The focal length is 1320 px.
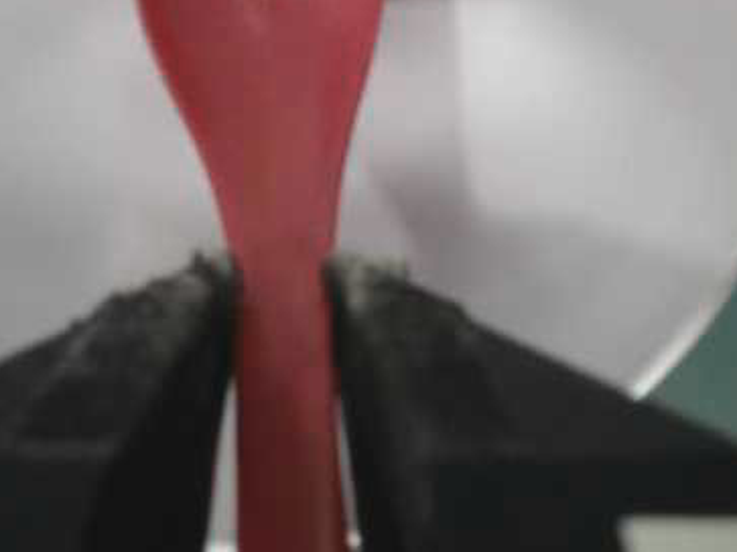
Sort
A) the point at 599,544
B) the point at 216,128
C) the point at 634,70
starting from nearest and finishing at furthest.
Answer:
the point at 599,544, the point at 216,128, the point at 634,70

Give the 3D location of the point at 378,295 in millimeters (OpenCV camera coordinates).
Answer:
(1, 2, 131)

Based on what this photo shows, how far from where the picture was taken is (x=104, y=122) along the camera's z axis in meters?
0.205

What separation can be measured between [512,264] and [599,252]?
14 mm

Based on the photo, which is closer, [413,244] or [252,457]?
[252,457]

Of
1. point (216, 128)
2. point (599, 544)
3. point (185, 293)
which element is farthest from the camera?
point (216, 128)

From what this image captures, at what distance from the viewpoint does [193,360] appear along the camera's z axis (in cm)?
11.4

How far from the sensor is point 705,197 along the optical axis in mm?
165

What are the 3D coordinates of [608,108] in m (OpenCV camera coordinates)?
(0.033, -0.023, 0.182)

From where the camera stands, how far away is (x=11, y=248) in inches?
7.67

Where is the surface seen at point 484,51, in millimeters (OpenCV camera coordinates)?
(17, -33, 196)

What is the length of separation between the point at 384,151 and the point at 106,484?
4.96 inches

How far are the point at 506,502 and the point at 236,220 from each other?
0.073m

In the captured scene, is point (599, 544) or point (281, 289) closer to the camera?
point (599, 544)

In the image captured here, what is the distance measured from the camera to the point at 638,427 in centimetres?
9.4

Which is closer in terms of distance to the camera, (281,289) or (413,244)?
(281,289)

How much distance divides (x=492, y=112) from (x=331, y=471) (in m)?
0.080

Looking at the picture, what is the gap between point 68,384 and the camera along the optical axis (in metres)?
0.101

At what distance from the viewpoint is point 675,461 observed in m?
0.087

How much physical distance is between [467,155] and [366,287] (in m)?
0.066

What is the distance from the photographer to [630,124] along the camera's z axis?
0.586 feet

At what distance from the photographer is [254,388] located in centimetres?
13.6
